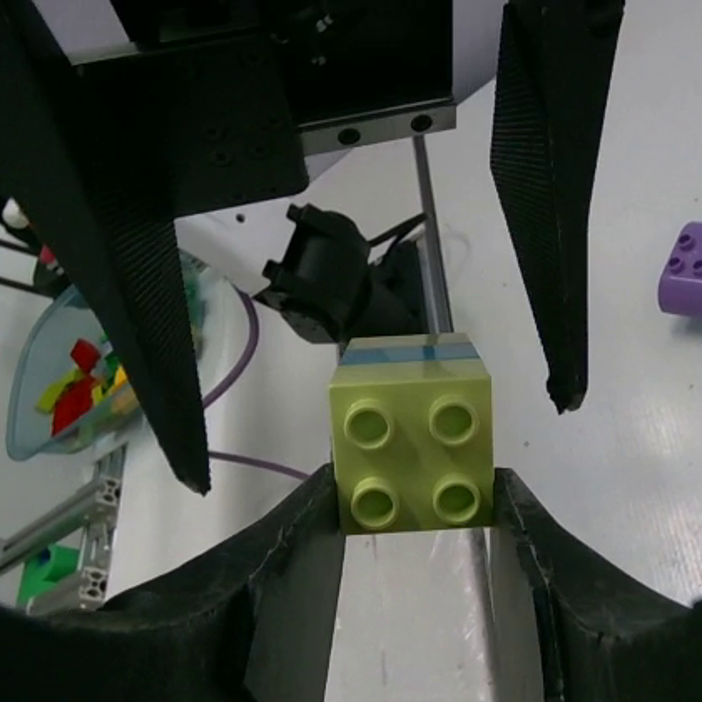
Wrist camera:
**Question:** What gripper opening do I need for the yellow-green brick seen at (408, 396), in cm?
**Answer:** Looks like 3.1 cm.

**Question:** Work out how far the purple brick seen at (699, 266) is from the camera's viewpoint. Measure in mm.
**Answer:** It's 387 mm away.

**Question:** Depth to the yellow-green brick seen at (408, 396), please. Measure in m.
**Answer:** Maybe 0.127 m.

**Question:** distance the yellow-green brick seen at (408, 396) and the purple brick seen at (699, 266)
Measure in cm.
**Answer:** ~31.4 cm

